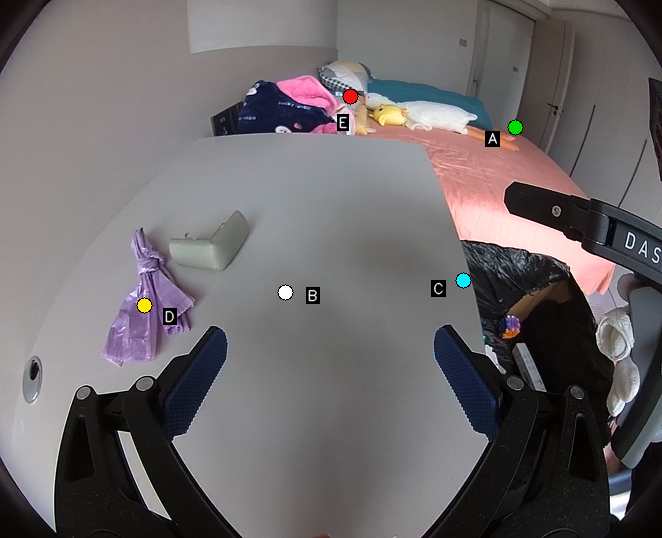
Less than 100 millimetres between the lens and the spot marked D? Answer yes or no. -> no
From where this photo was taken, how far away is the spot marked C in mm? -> 224
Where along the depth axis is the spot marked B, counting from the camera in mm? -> 211
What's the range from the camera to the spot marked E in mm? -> 1561
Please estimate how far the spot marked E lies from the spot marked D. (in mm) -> 1885
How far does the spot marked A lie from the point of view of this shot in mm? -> 2397
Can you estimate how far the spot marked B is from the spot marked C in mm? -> 165
